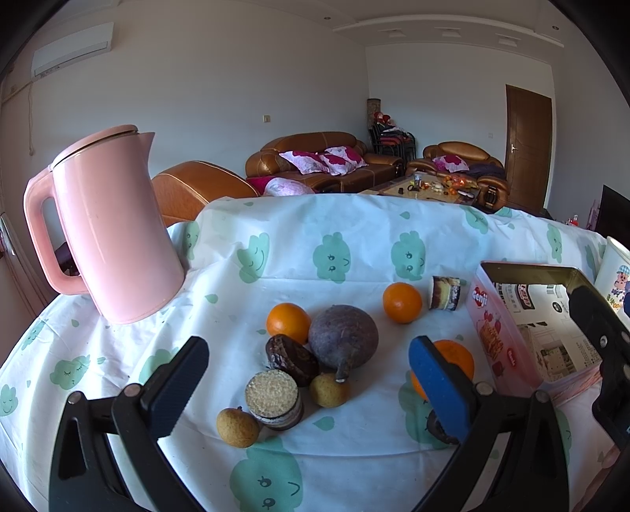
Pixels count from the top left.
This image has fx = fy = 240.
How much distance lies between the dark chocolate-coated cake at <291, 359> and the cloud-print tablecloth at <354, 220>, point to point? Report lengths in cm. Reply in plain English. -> The real-world distance between the dark chocolate-coated cake at <291, 359> and the cloud-print tablecloth at <354, 220> is approximately 20.1 centimeters.
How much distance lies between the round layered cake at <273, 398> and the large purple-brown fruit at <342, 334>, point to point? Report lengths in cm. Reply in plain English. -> The real-world distance between the round layered cake at <273, 398> and the large purple-brown fruit at <342, 334> is approximately 6.0 centimeters.
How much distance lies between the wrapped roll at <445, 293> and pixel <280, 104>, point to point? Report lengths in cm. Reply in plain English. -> The real-world distance between the wrapped roll at <445, 293> and pixel <280, 104> is approximately 308.9 centimeters.
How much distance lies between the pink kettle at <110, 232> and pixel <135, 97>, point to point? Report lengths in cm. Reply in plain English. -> The real-world distance between the pink kettle at <110, 232> and pixel <135, 97> is approximately 222.9 centimeters.
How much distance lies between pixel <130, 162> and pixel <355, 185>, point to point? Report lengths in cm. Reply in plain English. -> The real-world distance between pixel <130, 162> and pixel <355, 185> is approximately 240.6 centimeters.
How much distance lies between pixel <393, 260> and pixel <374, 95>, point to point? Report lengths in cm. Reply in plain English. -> The real-world distance between pixel <393, 260> and pixel <374, 95> is approximately 482.8 centimeters.
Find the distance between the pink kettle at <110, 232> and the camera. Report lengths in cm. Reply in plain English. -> Measured from the camera, the pink kettle at <110, 232> is 18.9 centimeters away.
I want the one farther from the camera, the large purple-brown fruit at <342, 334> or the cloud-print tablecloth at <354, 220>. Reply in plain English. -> Seen from the camera, of the large purple-brown fruit at <342, 334> and the cloud-print tablecloth at <354, 220> the further one is the cloud-print tablecloth.
